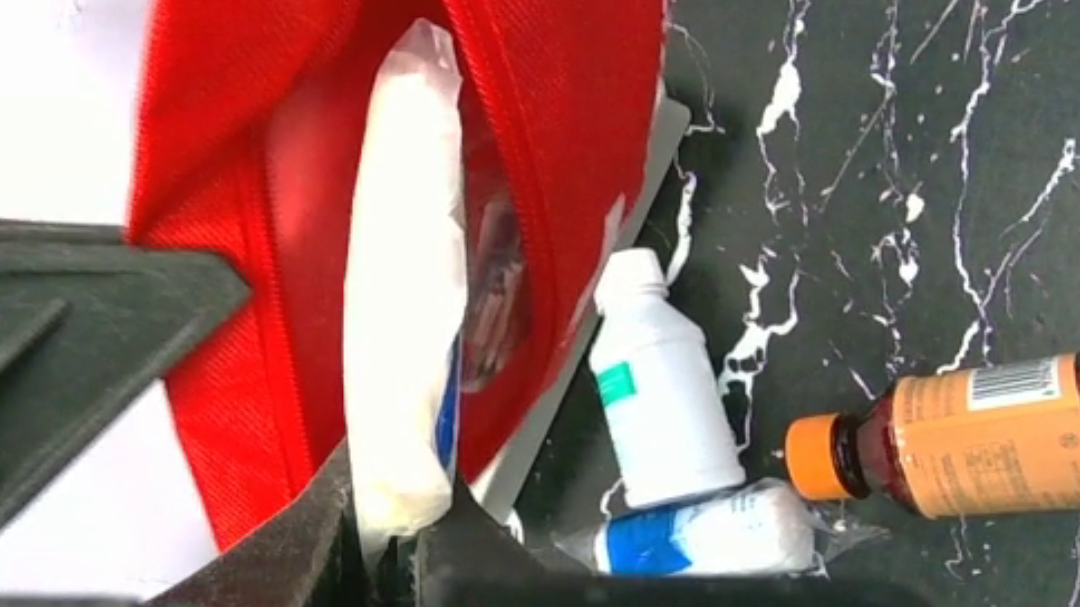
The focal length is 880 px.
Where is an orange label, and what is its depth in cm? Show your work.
Pixel: (991, 440)
Edge pixels: (989, 369), (1009, 510)
Span in the image = √((1009 - 989)² + (510 - 369)²) = 142 px
Real span ≈ 4.1 cm
Distance from the camera = focal length × real span / span in the image = 880 × 4.1 / 142 = 25.4 cm
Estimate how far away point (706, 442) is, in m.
0.32
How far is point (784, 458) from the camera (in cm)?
33.4
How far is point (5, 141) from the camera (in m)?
0.54
